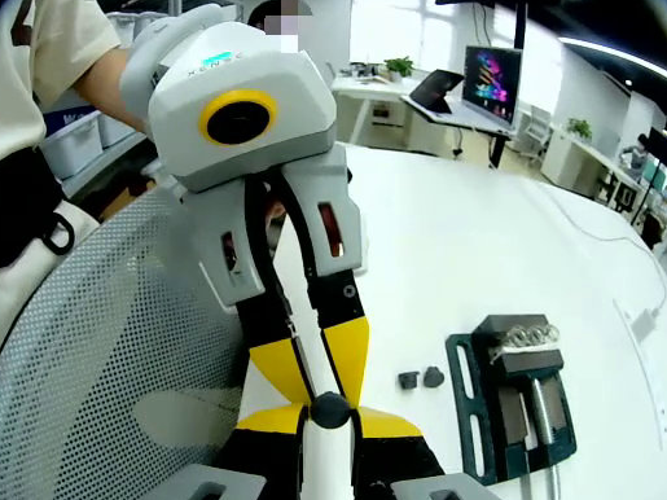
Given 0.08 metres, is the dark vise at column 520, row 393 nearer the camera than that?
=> No
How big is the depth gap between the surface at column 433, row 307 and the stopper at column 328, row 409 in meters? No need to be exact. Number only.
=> 0.17
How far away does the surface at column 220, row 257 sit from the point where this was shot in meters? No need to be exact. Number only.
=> 0.12
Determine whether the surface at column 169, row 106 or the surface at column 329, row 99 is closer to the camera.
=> surface at column 169, row 106
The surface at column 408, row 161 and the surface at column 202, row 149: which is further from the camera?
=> surface at column 408, row 161
